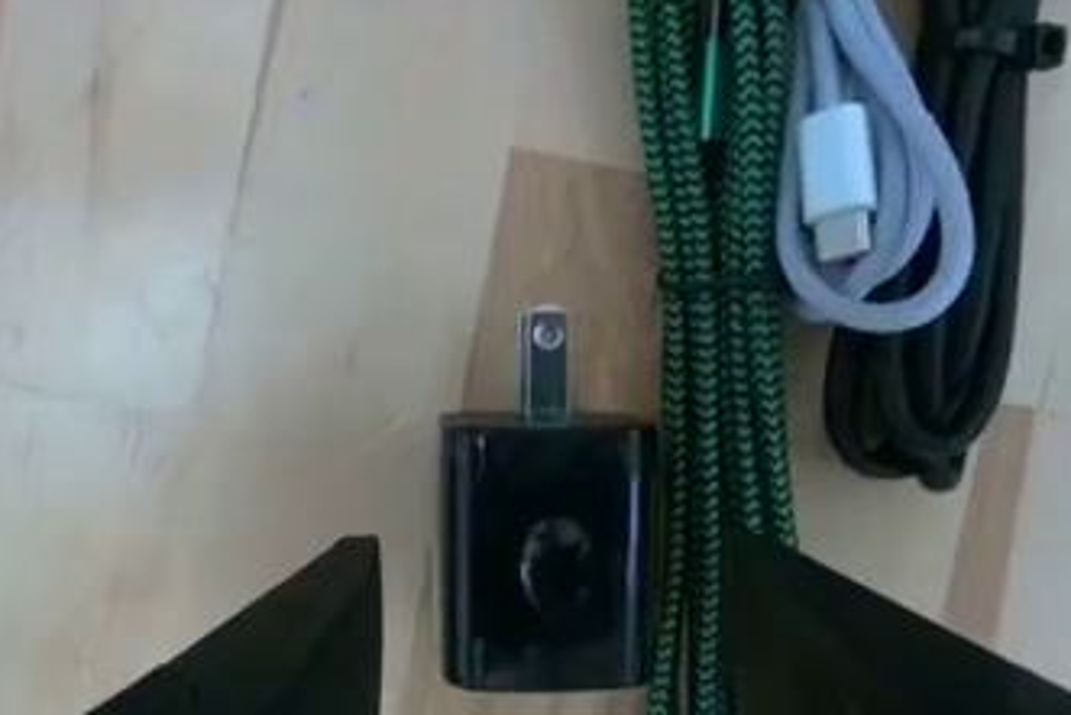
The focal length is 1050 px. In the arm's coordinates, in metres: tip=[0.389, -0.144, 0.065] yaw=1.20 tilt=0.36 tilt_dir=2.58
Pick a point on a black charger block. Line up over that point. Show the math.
Black charger block: pixel (548, 551)
Where the gripper would land: (523, 539)
Gap right in the picture ~ 0.004 m
Gap up in the picture ~ -0.002 m
Picture right, in the arm's axes = (cos(yaw), sin(yaw)) = (cos(1.20), sin(1.20)) = (0.362, 0.932)
Picture up, in the arm's axes = (-sin(yaw), cos(yaw)) = (-0.932, 0.362)
Move = gap right * picture right + gap up * picture up = 0.004 * (0.362, 0.932) + (-0.002) * (-0.932, 0.362) = (0.003, 0.003) m
Goal = tip + move = (0.389, -0.144) + (0.003, 0.003) = (0.392, -0.141) m
Length of the move = sqrt(0.003**2 + 0.003**2) = 0.004 m
Lined up before moving (within 0.02 m)? 0.004 < 0.02, so yes
